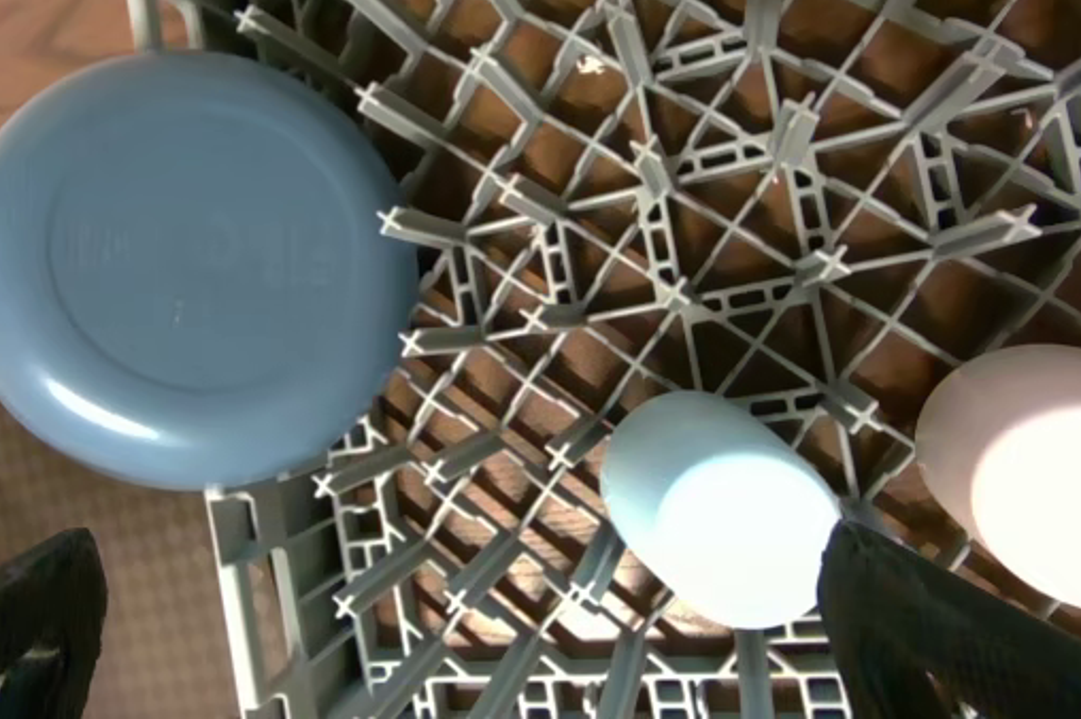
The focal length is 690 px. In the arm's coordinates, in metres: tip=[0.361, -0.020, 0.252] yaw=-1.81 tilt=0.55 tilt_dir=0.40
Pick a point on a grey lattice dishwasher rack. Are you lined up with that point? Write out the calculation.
Grey lattice dishwasher rack: pixel (969, 243)
Going straight down, the gripper lands at: (633, 424)
Gap right in the picture ≈ 0.118 m
Gap up in the picture ≈ 0.069 m
Picture right, in the arm's axes = (cos(yaw), sin(yaw)) = (cos(-1.81), sin(-1.81)) = (-0.237, -0.972)
Picture up, in the arm's axes = (-sin(yaw), cos(yaw)) = (0.972, -0.237)
Move = gap right × picture right + gap up × picture up = 0.118 × (-0.237, -0.972) + 0.069 × (0.972, -0.237) = (0.039, -0.131) m
Goal = tip + move = (0.361, -0.020) + (0.039, -0.131) = (0.400, -0.151) m
Length of the move = √(0.039² + (-0.131)²) = 0.137 m
Lined up (within 0.02 m)? 0.137 ≥ 0.02, so no
